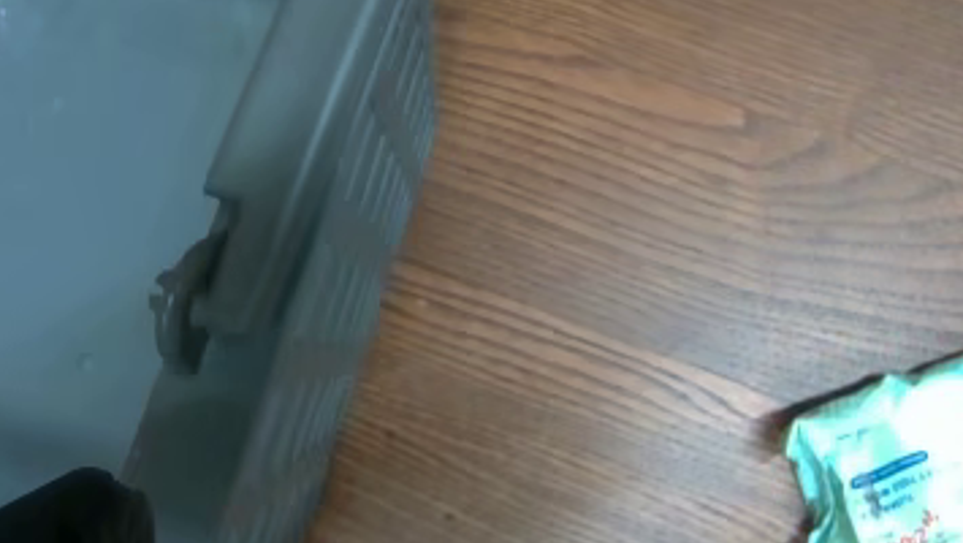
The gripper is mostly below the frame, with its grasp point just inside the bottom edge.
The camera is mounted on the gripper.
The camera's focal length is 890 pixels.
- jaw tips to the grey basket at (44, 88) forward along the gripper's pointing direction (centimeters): 31
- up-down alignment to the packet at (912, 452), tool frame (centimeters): 18 down
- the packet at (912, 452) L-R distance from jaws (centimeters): 15 to the right
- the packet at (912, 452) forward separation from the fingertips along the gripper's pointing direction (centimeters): 22
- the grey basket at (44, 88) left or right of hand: left
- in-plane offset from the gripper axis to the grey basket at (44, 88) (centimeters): 23 to the left, then 5 down
